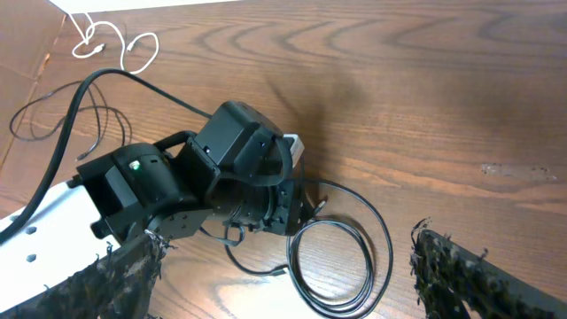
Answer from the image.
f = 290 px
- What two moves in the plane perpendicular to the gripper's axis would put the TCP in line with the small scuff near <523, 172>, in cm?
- Right: 31.6 cm, down: 10.1 cm.
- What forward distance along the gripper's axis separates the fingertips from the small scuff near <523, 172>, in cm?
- 26.3 cm.
